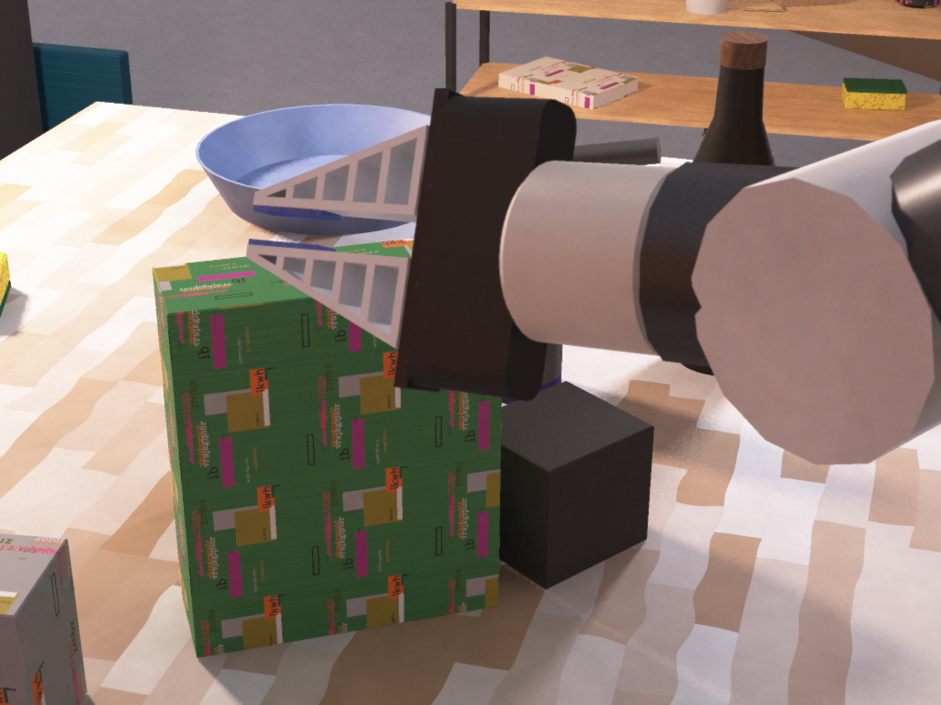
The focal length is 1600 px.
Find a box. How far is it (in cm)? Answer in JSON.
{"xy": [571, 483], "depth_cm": 85.9}
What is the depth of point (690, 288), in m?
0.473
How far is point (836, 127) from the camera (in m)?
2.486
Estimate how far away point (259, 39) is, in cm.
476.4
